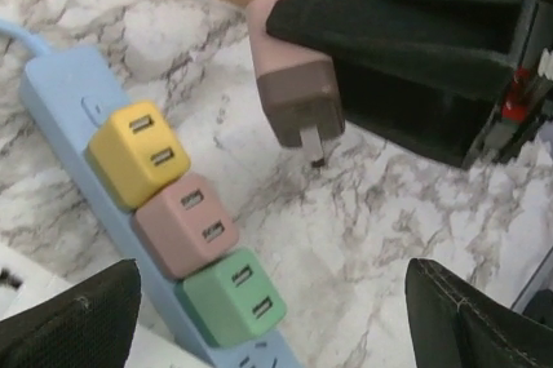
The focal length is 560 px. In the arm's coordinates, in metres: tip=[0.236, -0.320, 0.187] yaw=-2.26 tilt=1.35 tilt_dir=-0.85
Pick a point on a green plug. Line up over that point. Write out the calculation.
Green plug: at (231, 298)
Where the gripper would land: (78, 357)
Error right in the picture ≈ 0.046 m
Error up in the picture ≈ 0.021 m
Picture right, in the arm's axes = (cos(yaw), sin(yaw)) = (cos(-2.26), sin(-2.26)) = (-0.636, -0.772)
Picture up, in the arm's axes = (-sin(yaw), cos(yaw)) = (0.772, -0.636)
Move = error right × picture right + error up × picture up = 0.046 × (-0.636, -0.772) + 0.021 × (0.772, -0.636) = (-0.013, -0.049) m
Target = tip + move = (0.236, -0.320) + (-0.013, -0.049) = (0.223, -0.369) m
Length of the move = √((-0.013)² + (-0.049)²) = 0.051 m
Lined up already (within 0.02 m)? 0.051 ≥ 0.02, so no
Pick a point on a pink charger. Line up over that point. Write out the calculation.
Pink charger: at (182, 221)
Where the gripper would land: (78, 357)
Error right in the picture ≈ 0.018 m
Error up in the picture ≈ 0.052 m
Picture right, in the arm's axes = (cos(yaw), sin(yaw)) = (cos(-2.26), sin(-2.26)) = (-0.636, -0.772)
Picture up, in the arm's axes = (-sin(yaw), cos(yaw)) = (0.772, -0.636)
Move = error right × picture right + error up × picture up = 0.018 × (-0.636, -0.772) + 0.052 × (0.772, -0.636) = (0.029, -0.047) m
Target = tip + move = (0.236, -0.320) + (0.029, -0.047) = (0.265, -0.367) m
Length of the move = √(0.029² + (-0.047)²) = 0.055 m
Lined up already (within 0.02 m)? 0.055 ≥ 0.02, so no
